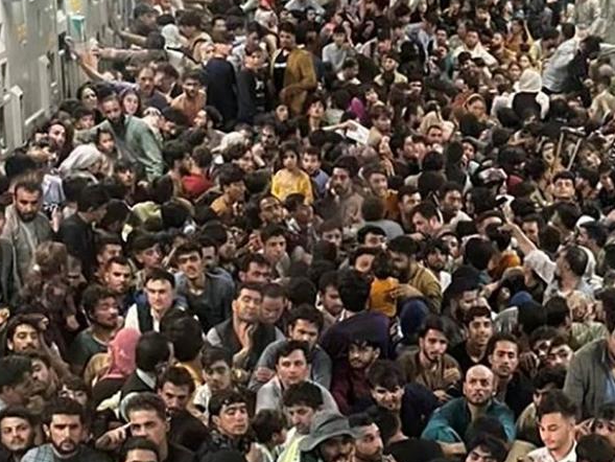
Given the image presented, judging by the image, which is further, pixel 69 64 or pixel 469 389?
pixel 69 64

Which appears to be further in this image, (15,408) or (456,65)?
(456,65)

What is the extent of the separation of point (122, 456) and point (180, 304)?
4.75 ft

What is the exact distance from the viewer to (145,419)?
13.2 ft

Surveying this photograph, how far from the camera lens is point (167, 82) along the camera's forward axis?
10.0m

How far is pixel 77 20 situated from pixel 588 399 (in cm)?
754

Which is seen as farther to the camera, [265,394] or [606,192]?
[606,192]

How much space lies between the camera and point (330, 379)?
191 inches

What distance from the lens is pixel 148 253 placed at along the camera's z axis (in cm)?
574

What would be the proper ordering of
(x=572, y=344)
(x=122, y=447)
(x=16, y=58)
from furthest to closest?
(x=16, y=58) > (x=572, y=344) > (x=122, y=447)

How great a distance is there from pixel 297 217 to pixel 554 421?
2.79 meters

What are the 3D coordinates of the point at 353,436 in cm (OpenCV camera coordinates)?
(14, 64, 409)

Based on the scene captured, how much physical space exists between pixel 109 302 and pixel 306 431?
1.43 m

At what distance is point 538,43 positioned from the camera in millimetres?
13431

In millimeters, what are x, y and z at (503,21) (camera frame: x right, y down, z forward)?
(2210, -2359, 14806)

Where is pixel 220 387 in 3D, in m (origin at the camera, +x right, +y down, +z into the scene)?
(-0.30, 0.55, 4.58)

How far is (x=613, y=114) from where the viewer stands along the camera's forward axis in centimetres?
980

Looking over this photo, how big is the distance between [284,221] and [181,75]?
422cm

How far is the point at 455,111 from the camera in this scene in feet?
31.9

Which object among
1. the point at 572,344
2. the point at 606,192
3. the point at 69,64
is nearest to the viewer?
the point at 572,344

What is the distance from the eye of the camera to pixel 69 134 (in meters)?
8.52

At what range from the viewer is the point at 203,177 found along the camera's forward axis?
25.3 feet

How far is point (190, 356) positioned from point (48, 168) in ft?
10.6
